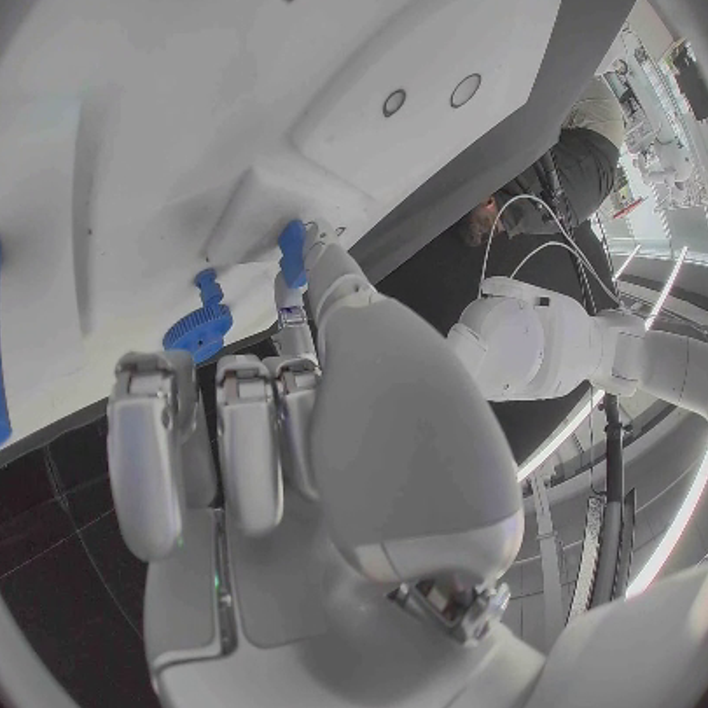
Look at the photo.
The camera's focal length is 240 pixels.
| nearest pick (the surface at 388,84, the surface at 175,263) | The surface at 388,84 |
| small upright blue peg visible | True |
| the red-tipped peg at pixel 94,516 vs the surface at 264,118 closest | Can't see any red-tipped peg |
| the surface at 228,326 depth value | 0.181 metres |
